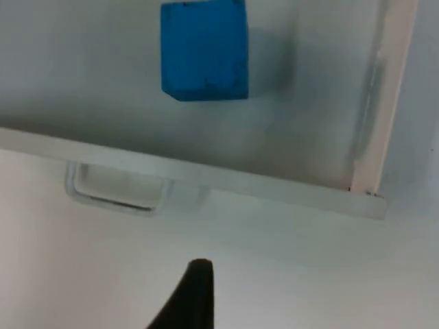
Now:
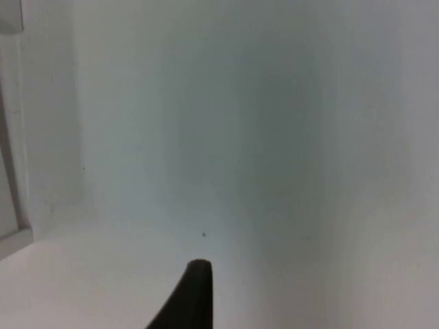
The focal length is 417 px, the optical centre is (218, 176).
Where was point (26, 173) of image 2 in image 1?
[371, 133]
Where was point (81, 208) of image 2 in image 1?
[417, 188]
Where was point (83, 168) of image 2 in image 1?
[433, 148]
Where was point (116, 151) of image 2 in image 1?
out of view
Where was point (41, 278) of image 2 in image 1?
[351, 244]
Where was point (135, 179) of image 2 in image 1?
out of view
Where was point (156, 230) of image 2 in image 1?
out of view
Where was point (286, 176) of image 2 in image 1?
out of view
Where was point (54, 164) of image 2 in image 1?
[403, 134]
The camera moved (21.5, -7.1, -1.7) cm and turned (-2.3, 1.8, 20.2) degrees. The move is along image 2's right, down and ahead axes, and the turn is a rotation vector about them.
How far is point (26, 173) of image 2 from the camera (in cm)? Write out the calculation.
In image 1: (371, 133)
Lens distortion: small
With the camera's turn undone = (371, 133) rotated by (2.3, -1.8, -20.2) degrees = (331, 69)
Disparity in x = 331 − 26 = 305 px
Pixels from centre = 331 − 218 = 113 px
Depth = (focal length × move right − pixels from centre × move ahead) ÷ disparity = (417 × 21.5 − 113 × (-1.7)) ÷ 305 = (8965.5 − (-192.1)) ÷ 305 = 9157.6 ÷ 305 = 30.0 cm
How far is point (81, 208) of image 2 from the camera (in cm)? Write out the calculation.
In image 1: (417, 188)
Lens distortion: small
With the camera's turn undone = (417, 188) rotated by (2.3, -1.8, -20.2) degrees = (391, 105)
Disparity in x = 391 − 81 = 310 px
Pixels from centre = 391 − 218 = 173 px
Depth = (focal length × move right − pixels from centre × move ahead) ÷ disparity = (417 × 21.5 − 173 × (-1.7)) ÷ 310 = (8965.5 − (-294.1)) ÷ 310 = 9259.6 ÷ 310 = 29.9 cm
